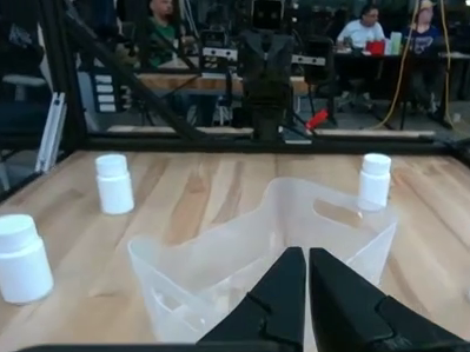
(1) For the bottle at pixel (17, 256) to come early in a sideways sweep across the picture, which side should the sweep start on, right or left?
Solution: Left.
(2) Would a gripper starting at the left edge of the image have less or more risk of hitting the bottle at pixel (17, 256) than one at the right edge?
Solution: More.
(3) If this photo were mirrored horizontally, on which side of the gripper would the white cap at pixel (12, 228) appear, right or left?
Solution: Right.
